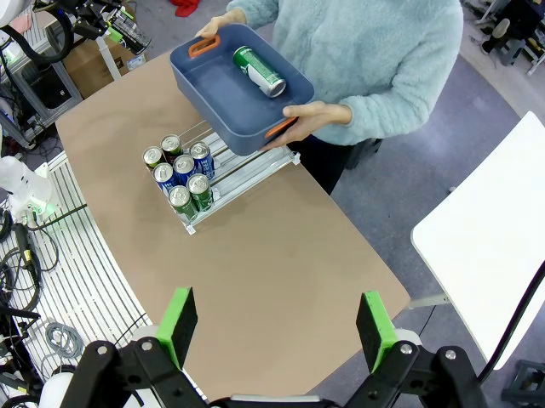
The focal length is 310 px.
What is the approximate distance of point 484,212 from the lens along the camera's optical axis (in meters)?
0.884

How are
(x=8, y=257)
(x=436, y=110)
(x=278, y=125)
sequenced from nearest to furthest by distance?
1. (x=278, y=125)
2. (x=8, y=257)
3. (x=436, y=110)

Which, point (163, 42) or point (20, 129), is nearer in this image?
point (20, 129)

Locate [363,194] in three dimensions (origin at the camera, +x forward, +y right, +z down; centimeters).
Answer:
(186.8, 58.0, -11.1)

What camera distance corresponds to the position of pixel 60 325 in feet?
2.589

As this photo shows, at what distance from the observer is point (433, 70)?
1.873 ft

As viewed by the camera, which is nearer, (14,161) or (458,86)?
(14,161)

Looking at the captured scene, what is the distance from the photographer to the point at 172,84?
38.15 inches

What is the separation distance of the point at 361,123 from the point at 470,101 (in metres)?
2.427

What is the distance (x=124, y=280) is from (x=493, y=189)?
131.2cm

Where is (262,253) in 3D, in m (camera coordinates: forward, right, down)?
(0.796, -0.022, 0.110)

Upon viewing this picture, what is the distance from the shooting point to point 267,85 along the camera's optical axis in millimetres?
625

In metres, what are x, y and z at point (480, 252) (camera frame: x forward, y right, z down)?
(0.835, 0.689, 0.135)

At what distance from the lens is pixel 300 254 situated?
801mm

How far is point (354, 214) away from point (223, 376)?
1.358m

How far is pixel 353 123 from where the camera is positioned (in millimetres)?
652

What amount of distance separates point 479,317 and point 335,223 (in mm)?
570

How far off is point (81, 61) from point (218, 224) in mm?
1797

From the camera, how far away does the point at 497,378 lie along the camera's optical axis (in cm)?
151.4

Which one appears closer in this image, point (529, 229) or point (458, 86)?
point (529, 229)

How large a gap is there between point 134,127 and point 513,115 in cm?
329.8

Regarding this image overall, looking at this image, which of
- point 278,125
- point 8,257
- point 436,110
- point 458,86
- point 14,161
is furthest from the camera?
point 458,86

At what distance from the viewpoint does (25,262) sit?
81.9 cm
